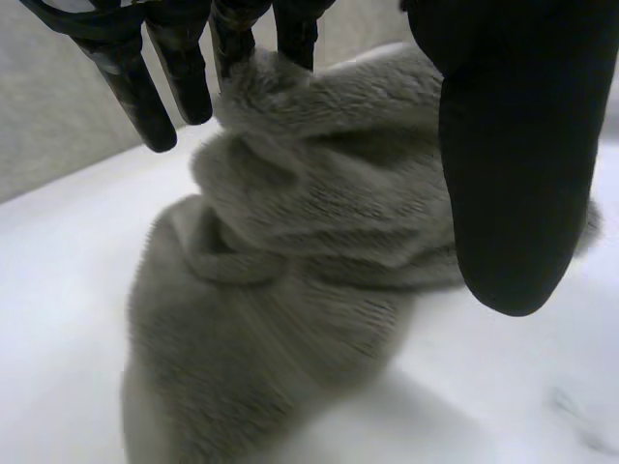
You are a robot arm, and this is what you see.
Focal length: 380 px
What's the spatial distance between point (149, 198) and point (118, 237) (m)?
Around 0.078 meters
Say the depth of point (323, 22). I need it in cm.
Around 80.2 centimeters
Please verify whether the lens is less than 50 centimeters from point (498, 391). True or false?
True
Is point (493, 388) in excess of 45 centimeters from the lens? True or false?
False
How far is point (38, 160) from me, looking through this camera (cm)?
Around 56.2 centimeters
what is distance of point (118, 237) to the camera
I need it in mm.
Around 349 millimeters
